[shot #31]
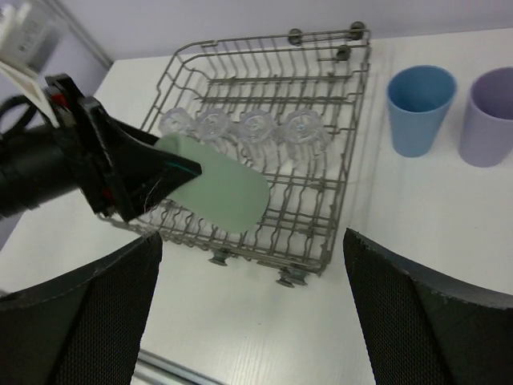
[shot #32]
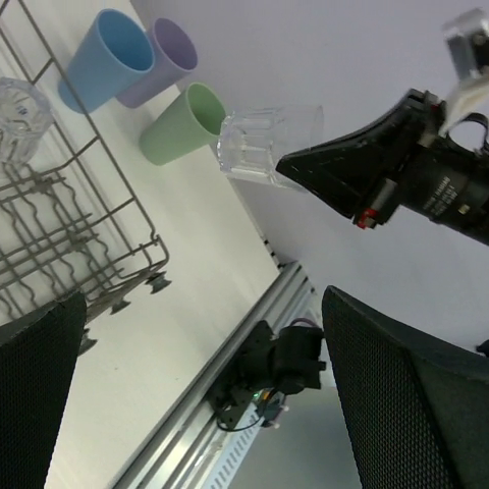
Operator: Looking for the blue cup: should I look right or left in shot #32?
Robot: Left
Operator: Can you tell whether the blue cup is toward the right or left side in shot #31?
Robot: Right
